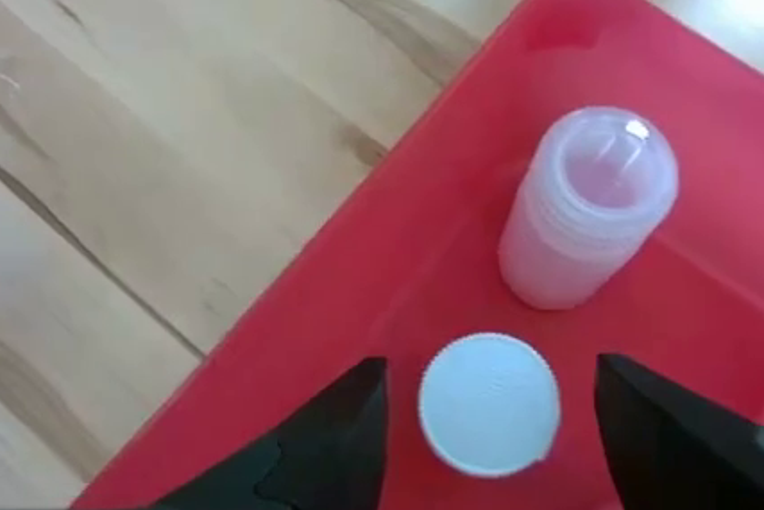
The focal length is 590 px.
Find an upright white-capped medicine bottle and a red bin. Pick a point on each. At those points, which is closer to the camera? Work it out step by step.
Upright white-capped medicine bottle: at (489, 414), depth ~ 10.2 cm
Red bin: at (721, 326), depth ~ 17.3 cm
Depths: 10.2 < 17.3
Closer to the camera: upright white-capped medicine bottle
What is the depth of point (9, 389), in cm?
16.3
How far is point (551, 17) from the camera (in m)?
0.132
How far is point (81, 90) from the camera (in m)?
0.194
